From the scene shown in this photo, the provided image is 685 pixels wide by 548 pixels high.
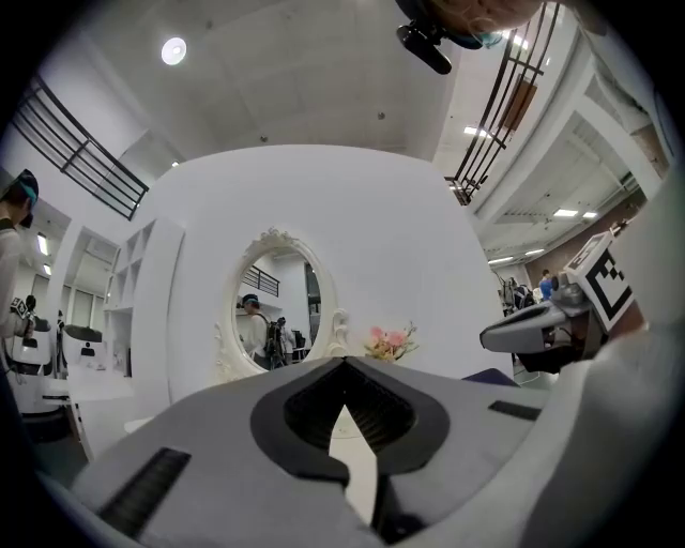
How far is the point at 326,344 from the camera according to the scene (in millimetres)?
577

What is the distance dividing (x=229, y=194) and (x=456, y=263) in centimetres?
156.9

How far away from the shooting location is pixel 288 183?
968 mm

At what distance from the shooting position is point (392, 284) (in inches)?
26.33

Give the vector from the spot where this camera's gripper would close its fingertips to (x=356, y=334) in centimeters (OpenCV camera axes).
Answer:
(4.9, 18.7, 50.7)

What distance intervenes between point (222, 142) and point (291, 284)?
5.79 metres

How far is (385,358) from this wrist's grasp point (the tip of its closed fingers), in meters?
0.40

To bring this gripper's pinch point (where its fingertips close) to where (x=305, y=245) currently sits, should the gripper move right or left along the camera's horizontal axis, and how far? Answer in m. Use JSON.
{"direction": "left", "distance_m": 0.178}

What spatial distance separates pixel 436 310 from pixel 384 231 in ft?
1.42

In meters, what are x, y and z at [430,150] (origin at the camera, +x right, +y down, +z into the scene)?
(2.583, -3.632, 3.701)

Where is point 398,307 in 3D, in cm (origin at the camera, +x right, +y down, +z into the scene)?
(22.9, 13.8, 63.3)

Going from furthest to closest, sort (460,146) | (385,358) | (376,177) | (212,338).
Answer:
1. (460,146)
2. (376,177)
3. (212,338)
4. (385,358)

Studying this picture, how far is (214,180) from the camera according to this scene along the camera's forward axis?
1.17 m

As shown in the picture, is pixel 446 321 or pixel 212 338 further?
pixel 212 338

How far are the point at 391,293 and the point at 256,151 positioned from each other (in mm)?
1736

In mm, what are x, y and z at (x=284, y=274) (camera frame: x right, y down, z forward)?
(-285, 3, 760)

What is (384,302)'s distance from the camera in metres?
0.65

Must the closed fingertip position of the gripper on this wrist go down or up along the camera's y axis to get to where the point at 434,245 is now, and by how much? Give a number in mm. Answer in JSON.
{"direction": "up", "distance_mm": 190}

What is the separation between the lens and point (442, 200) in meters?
0.80

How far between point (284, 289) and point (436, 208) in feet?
2.97

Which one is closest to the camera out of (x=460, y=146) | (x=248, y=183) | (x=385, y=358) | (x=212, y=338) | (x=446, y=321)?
(x=385, y=358)

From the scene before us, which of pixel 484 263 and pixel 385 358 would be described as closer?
pixel 385 358

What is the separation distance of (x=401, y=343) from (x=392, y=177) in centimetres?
93.3

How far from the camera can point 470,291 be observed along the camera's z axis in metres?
0.61

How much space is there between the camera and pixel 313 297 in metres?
0.69

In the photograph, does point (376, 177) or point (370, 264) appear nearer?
point (370, 264)

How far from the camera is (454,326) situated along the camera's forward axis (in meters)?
0.58
